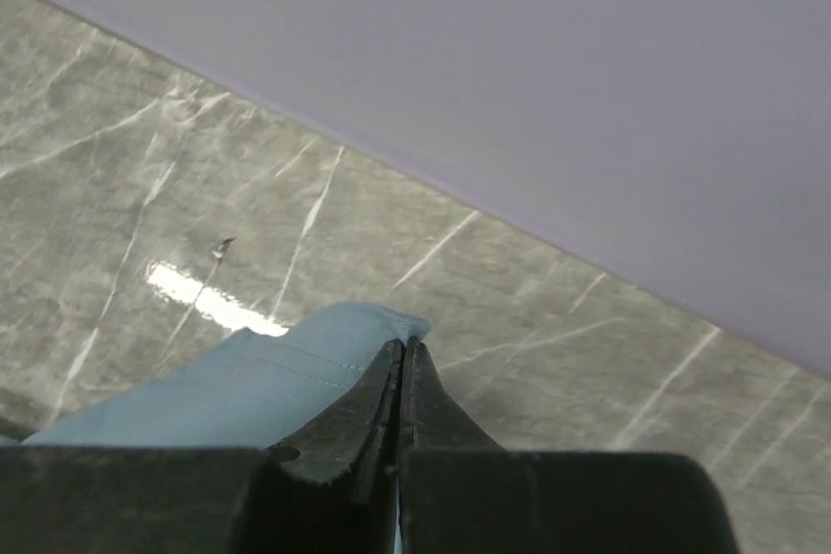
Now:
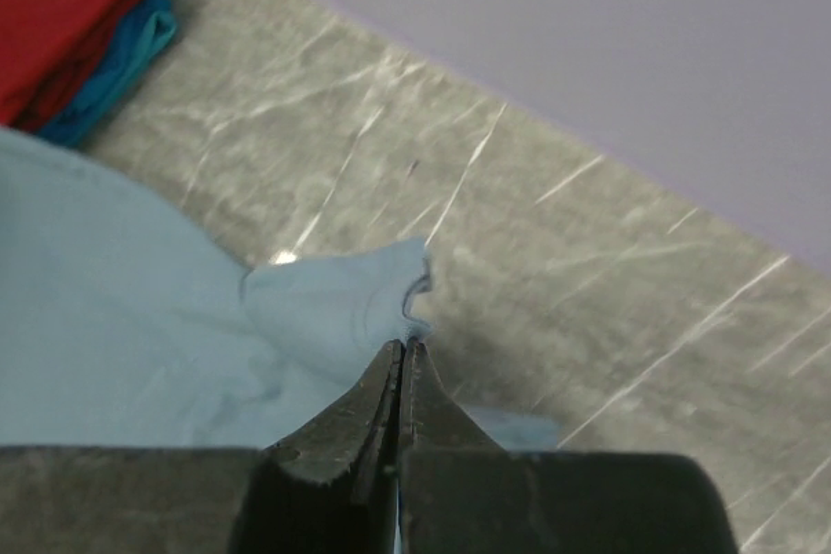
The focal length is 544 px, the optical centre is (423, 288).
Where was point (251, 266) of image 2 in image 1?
[1, 419]
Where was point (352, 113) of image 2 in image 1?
[131, 173]
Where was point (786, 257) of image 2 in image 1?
[716, 328]
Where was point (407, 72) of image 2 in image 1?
[204, 108]
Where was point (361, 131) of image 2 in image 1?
[147, 199]
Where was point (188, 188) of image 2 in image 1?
out of view
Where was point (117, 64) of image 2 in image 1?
out of view
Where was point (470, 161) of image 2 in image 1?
[303, 232]
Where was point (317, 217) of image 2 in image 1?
[94, 333]
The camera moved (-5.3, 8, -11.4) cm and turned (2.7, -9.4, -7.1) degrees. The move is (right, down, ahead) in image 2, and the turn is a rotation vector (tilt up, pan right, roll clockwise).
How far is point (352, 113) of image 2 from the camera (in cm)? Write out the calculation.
In image 1: (131, 173)
Lens distortion: small
With the camera's turn undone = (131, 173) rotated by (-2.7, 9.4, 7.1) degrees = (253, 179)
Parallax in x = 253 - 352 = -99 px
Pixels from centre = 253 - 423 = -170 px
Depth = (focal length · move right - pixels from centre · move ahead) / parallax = (544 · (-5.3) - (-170) · (-11.4)) / (-99) = (-2883.2 - 1938) / (-99) = -4821.2 / (-99) = 48.7 cm
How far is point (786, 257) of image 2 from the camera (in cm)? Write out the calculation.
In image 1: (716, 328)
Lens distortion: small
With the camera's turn undone = (716, 328) rotated by (-2.7, 9.4, 7.1) degrees = (836, 406)
Parallax in y = 406 - 257 = 149 px
Pixels from centre = 406 - 288 = 118 px
Depth = (focal length · move down - pixels from centre · move ahead) / parallax = (544 · 8 - 118 · (-11.4)) / 149 = (4352 - (-1345.2)) / 149 = 5697.2 / 149 = 38.2 cm
